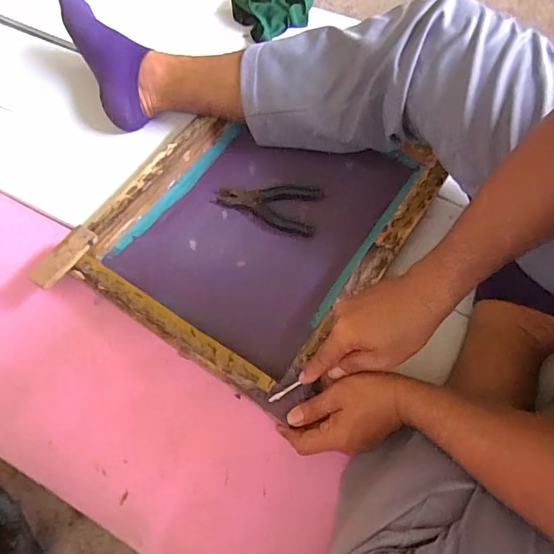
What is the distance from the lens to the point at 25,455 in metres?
0.502

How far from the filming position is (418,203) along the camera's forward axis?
601 mm

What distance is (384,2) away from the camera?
0.834 metres

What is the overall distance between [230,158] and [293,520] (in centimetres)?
48.1

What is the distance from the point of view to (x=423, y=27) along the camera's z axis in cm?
49.7

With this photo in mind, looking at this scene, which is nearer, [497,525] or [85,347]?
[497,525]

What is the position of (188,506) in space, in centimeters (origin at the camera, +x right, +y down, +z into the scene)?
(-9.4, 24.4, 48.8)

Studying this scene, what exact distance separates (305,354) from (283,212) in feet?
0.709

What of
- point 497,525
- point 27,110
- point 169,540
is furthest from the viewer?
point 27,110

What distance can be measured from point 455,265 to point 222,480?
0.332 m

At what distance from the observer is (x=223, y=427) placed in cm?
52.1

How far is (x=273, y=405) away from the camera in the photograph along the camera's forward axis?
498 mm

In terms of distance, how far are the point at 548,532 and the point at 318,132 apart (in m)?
0.498

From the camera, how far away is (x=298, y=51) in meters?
0.590

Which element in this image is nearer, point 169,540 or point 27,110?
point 169,540

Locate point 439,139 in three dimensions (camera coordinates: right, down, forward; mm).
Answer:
(184, -155, 521)

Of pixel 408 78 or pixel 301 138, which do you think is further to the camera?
pixel 301 138

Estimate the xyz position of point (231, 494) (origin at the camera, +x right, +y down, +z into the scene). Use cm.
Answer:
(-4.9, 23.5, 49.4)

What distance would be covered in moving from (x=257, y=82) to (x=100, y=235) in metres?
0.289

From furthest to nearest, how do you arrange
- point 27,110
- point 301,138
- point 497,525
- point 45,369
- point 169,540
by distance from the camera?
point 27,110, point 301,138, point 45,369, point 169,540, point 497,525

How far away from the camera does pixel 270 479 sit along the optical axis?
0.503 metres

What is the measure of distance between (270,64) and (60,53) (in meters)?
0.400

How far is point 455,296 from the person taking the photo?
412 mm
